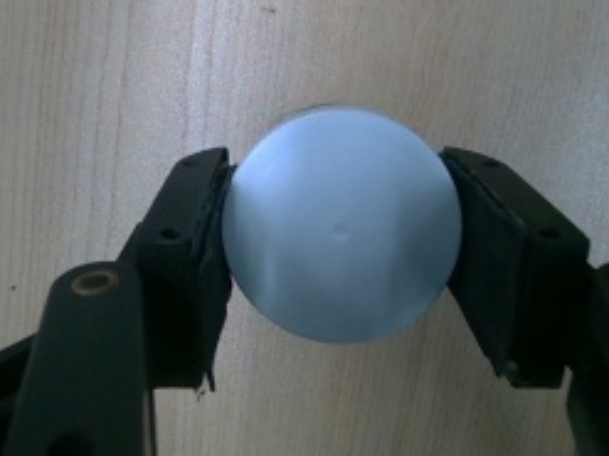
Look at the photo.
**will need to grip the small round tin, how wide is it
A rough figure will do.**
0.04 metres, roughly.

